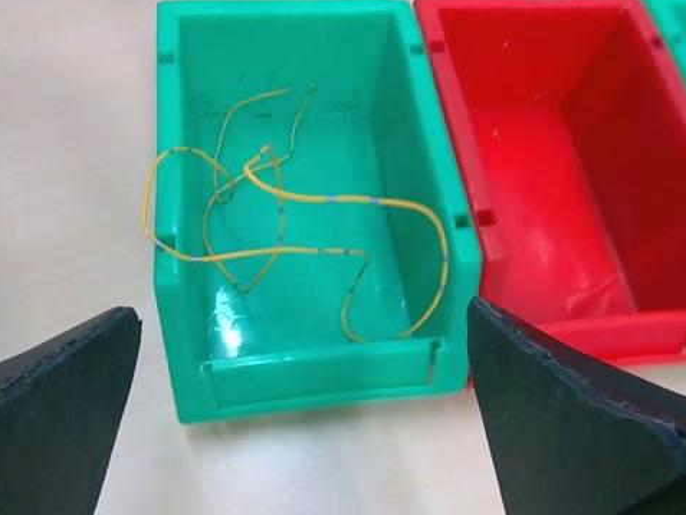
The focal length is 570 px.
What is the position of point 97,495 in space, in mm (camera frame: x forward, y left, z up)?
(120, 52, -51)

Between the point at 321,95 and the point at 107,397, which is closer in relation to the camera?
the point at 107,397

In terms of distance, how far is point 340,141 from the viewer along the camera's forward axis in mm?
321

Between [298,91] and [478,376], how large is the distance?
21.2 centimetres

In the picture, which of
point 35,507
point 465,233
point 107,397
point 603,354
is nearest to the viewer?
point 35,507

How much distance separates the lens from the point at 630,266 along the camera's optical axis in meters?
0.300

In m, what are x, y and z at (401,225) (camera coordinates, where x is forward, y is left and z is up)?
(0.281, -0.029, 0.016)

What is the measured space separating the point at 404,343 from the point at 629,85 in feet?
0.585

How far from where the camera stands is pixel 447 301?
0.228 m

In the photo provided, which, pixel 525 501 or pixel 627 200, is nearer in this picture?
pixel 525 501

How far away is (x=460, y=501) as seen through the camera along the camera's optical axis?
0.254m

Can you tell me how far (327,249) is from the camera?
291 mm

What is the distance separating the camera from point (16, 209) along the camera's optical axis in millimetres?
287

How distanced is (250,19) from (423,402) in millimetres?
195

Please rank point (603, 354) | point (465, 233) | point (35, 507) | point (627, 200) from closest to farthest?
point (35, 507) → point (465, 233) → point (603, 354) → point (627, 200)

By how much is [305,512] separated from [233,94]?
0.683 feet

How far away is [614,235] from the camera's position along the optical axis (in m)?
0.310

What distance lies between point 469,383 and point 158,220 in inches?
5.61

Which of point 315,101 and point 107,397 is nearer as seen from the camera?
point 107,397

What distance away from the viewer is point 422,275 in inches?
10.10

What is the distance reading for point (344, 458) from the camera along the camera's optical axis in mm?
256

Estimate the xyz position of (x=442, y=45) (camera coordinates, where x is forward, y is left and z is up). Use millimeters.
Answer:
(260, -45, 97)

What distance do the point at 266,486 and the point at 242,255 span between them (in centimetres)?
10.7
